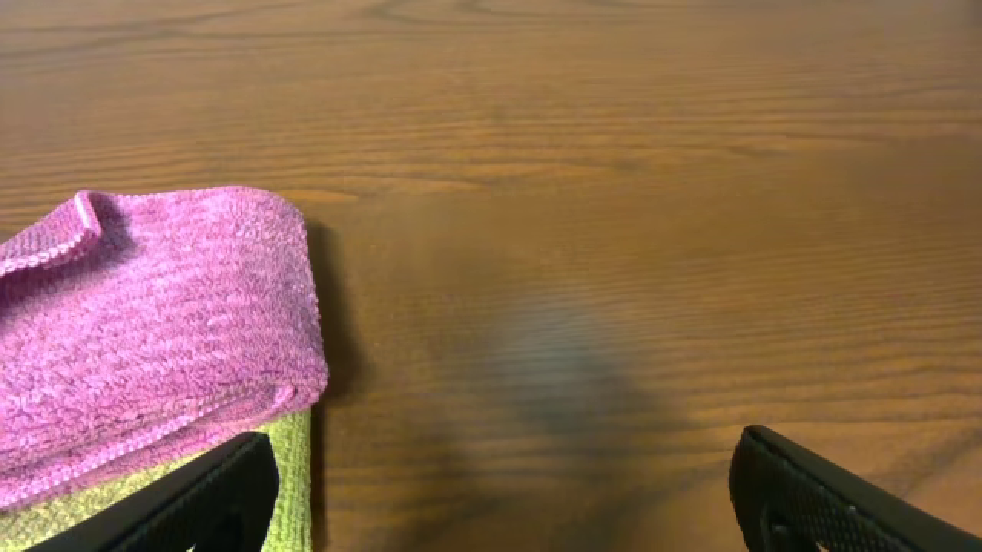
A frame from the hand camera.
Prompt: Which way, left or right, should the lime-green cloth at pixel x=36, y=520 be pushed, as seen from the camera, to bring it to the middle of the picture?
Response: right

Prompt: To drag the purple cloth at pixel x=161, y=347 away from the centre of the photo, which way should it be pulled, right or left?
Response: left

